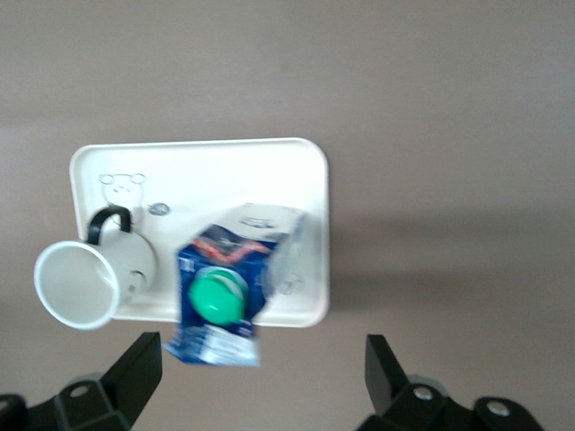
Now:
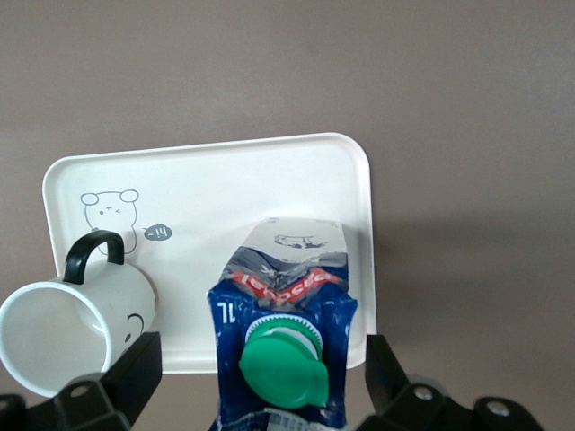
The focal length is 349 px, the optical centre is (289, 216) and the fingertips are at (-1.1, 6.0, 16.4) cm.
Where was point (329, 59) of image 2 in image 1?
[300, 77]
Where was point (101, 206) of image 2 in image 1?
[116, 186]
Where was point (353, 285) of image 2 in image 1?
[311, 260]
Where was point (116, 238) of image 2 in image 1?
[125, 212]
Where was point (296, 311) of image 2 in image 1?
[232, 267]
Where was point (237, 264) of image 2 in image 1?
[204, 236]
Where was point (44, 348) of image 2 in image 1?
[69, 291]
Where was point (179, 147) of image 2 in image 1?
[178, 143]
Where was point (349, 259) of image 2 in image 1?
[303, 239]
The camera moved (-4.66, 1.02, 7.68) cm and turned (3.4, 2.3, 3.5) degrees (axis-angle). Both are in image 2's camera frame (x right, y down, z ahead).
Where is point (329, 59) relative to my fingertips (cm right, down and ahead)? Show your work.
In image 1: (300, 77)
Lens distortion: small
Without the rotation = (300, 77) rotated by (-3.4, -2.3, -3.5) degrees = (278, 100)
Disparity in x = 278 − 329 = -51 px
Pixels from centre = 278 − 289 = -11 px
Depth = (focal length × move right − pixels from centre × move ahead) ÷ disparity = (349 × (-4.66) − (-11) × 7.68) ÷ (-51) = (-1626.34 − (-84.48)) ÷ (-51) = -1541.86 ÷ (-51) = 30.2 cm
Right of the camera = (x − centre x) × depth ÷ focal length = (329 − 289) × 30.2 ÷ 349 = 3.5 cm
Down from the camera = (y − centre y) × depth ÷ focal length = (59 − 216) × 30.2 ÷ 349 = -13.6 cm
From the fingertips = (right, down, depth) − fingertips = (3.5, -13.6, 30.2) − (-1.1, 6.0, 16.4) = (4.6, -19.6, 13.8) cm
Is that point where the fingertips would close? no
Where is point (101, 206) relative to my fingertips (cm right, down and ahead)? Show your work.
In image 1: (116, 186)
Lens distortion: small, but there's too little parallax to triangulate reliably
Depth by eye ≈ 33.7 cm
Right of the camera ≈ -18.3 cm
Down from the camera ≈ -1.0 cm
From the fingertips = (right, down, depth) − fingertips = (-18.3, -1.0, 33.7) − (-1.1, 6.0, 16.4) = (-17.2, -7.0, 17.3) cm
Is that point where the fingertips would close? no
